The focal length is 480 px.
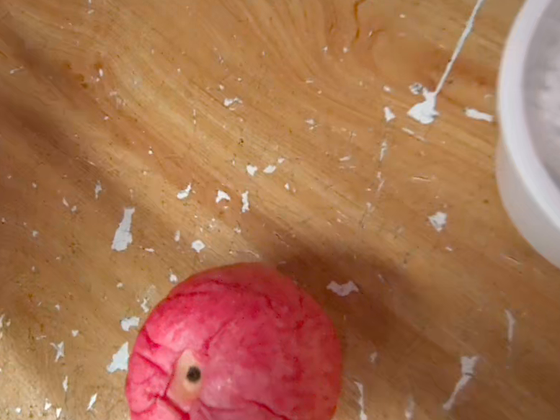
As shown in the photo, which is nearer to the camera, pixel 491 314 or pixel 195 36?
pixel 491 314

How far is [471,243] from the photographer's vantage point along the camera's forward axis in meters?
0.189

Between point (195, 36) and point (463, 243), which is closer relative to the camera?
point (463, 243)

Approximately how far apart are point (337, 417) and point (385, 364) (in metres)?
0.026

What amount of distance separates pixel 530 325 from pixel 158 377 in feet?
0.434

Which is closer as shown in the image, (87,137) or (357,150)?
(357,150)

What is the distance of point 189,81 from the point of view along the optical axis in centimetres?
23.2

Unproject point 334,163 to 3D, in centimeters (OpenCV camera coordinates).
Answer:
(2.2, -1.8, 20.8)

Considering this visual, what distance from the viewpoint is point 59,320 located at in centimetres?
21.8

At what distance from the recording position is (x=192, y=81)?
23.2 centimetres

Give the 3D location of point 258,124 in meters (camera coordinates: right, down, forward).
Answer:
(-0.010, -0.035, 0.219)

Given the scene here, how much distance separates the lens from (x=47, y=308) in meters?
0.220

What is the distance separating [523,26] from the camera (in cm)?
13.7

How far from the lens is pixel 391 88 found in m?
0.210

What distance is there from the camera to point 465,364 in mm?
180

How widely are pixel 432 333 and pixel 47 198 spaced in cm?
18.6

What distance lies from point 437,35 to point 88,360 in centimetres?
20.1

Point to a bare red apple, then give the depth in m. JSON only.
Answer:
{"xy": [233, 382], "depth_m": 0.134}
